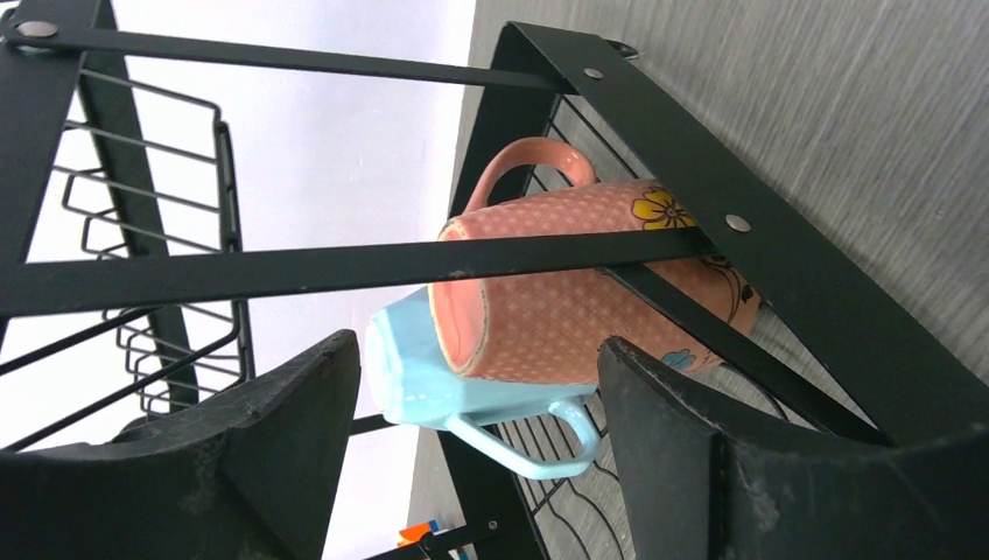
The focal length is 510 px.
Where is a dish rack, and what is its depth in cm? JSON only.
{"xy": [568, 92], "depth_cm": 20.5}
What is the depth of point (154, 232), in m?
0.244
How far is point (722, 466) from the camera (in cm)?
7.4
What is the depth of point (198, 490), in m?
0.066
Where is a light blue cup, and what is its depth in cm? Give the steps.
Location: (423, 396)
Endpoints: (367, 332), (592, 460)
Apparent span = √((592 − 367)² + (460 − 332)²) = 259 px
True span ≈ 13.0 cm
Depth = focal length × true span / apparent span = 510 × 13.0 / 259 = 25.6 cm
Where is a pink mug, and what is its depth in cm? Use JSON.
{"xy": [524, 326], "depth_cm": 15.3}
